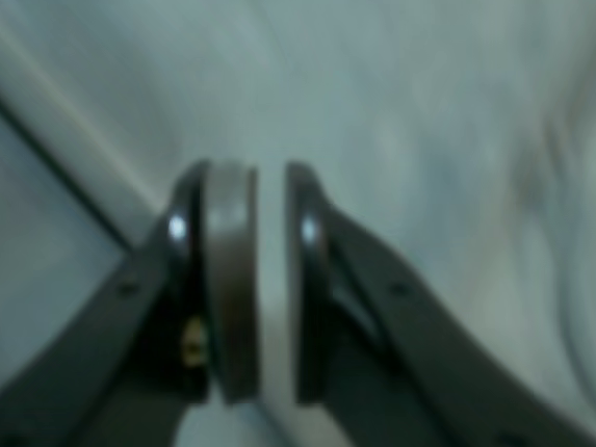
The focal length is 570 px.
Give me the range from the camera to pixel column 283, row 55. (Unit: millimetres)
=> Approximately 155 mm.
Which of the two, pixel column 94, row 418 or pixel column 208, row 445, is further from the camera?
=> Pixel column 208, row 445 is deeper.
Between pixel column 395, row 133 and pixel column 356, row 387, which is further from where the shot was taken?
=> Pixel column 395, row 133.
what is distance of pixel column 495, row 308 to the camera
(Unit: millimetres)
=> About 172 mm.
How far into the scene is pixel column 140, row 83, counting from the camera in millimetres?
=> Estimated at 145 mm.
